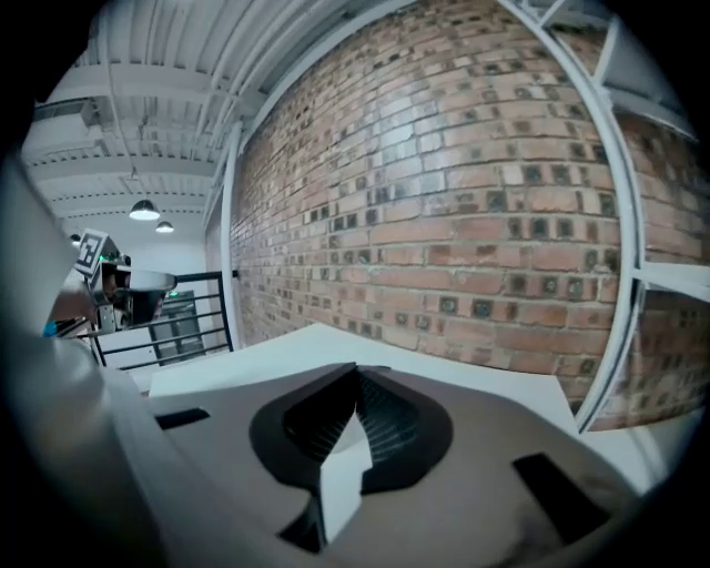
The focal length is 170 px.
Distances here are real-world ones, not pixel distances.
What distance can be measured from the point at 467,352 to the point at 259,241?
1.313 metres

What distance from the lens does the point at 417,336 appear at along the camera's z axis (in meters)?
0.442

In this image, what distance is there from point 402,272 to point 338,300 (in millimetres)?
273

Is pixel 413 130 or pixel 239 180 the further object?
pixel 239 180

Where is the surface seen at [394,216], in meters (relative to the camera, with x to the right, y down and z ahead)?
(0.112, -0.180, 0.452)

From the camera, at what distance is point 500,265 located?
0.300m

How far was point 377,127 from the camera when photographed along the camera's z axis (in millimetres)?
439

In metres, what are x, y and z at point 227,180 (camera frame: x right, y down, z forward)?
(-1.212, -0.952, 1.222)

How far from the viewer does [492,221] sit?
0.985 feet

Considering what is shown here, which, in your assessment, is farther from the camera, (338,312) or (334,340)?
(338,312)

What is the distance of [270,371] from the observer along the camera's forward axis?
36.3 cm

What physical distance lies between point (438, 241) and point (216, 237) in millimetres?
3709

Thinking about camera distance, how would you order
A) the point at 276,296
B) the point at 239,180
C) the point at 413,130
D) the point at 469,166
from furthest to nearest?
the point at 239,180, the point at 276,296, the point at 413,130, the point at 469,166

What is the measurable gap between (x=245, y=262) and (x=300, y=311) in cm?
94.9

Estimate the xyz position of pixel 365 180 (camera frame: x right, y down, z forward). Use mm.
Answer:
(34, -325, 497)

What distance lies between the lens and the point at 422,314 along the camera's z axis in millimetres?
429

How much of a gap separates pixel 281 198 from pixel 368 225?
0.647 m

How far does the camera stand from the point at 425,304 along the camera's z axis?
0.421m

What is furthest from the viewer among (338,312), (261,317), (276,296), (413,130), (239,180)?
(239,180)

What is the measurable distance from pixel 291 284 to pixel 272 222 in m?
0.426

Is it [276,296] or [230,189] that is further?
[230,189]

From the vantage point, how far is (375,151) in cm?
46.0

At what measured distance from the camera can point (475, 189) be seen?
1.020 feet
